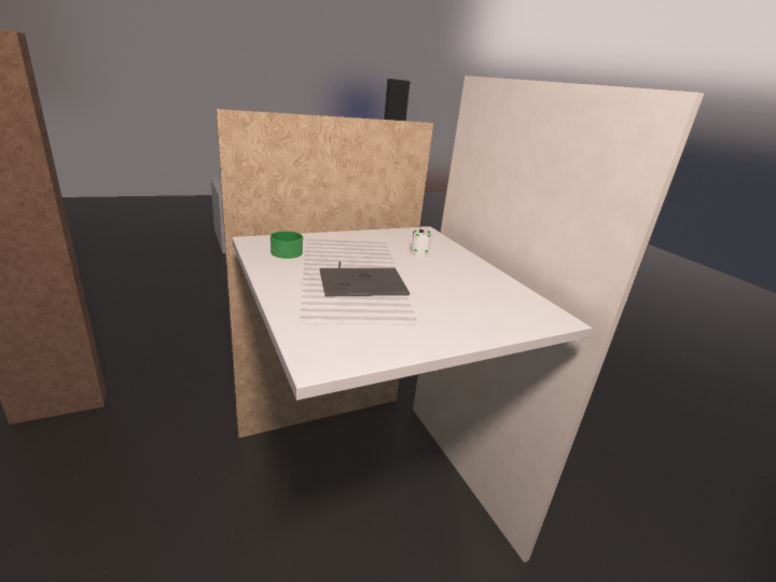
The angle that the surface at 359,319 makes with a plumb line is 90 deg.
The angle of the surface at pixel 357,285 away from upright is 90 deg.
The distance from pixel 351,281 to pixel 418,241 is 31 centimetres.
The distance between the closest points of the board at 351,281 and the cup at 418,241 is 14 centimetres.
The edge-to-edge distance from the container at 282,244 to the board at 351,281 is 11 centimetres.
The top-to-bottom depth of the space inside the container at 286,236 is 5 centimetres.
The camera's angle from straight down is 64 deg.
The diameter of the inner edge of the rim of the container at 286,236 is 9 centimetres.
